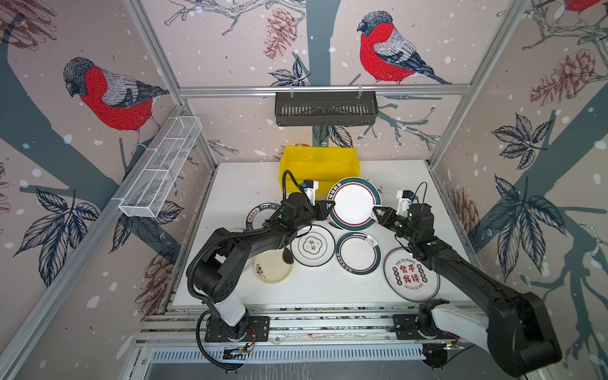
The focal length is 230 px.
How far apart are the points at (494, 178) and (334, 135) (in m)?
0.686
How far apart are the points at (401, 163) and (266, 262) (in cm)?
87.8
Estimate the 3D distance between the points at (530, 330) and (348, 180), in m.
0.585
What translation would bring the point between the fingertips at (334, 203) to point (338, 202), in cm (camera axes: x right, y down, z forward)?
1.8, -0.5, 0.2
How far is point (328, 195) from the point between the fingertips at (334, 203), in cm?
3.8
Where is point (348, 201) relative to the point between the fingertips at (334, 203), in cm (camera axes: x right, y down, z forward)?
5.4, -0.7, 0.3
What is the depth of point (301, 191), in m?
0.795
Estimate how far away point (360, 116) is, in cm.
95.9
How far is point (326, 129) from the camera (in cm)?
115.1
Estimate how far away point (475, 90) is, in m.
0.950
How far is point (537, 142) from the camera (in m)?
0.673
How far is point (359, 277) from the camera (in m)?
0.856
